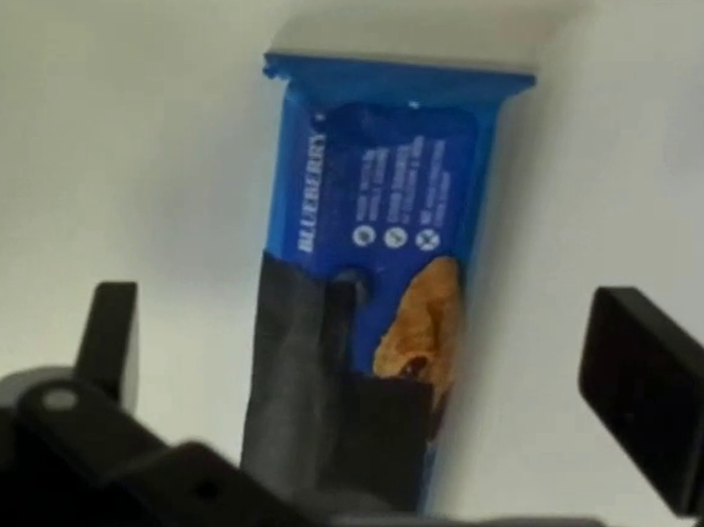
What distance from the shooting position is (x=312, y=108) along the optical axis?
169 mm

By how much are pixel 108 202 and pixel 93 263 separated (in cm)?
1.5

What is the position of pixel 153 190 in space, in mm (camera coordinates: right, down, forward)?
(-41, -15, 184)

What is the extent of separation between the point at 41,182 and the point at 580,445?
138mm

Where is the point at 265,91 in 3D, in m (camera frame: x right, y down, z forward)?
(-0.017, -0.035, 0.179)

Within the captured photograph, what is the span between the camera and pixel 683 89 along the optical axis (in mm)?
190

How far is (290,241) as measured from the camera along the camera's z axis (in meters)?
0.180

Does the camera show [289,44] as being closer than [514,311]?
Yes

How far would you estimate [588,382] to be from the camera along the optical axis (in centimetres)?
17.1

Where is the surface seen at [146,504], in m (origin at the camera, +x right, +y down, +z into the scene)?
(-0.020, 0.024, 0.088)

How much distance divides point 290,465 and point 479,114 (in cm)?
8.7

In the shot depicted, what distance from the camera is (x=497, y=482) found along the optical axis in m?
0.226

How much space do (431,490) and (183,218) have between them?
0.088 meters

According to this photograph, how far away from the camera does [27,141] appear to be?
6.93 inches

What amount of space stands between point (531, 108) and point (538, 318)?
0.157 ft

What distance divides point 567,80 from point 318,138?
0.171ft

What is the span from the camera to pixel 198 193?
0.186 m

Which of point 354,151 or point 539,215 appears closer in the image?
point 354,151

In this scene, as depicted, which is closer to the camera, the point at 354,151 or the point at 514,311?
the point at 354,151

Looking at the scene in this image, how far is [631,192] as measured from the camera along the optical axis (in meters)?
0.198

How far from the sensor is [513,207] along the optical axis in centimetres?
19.6
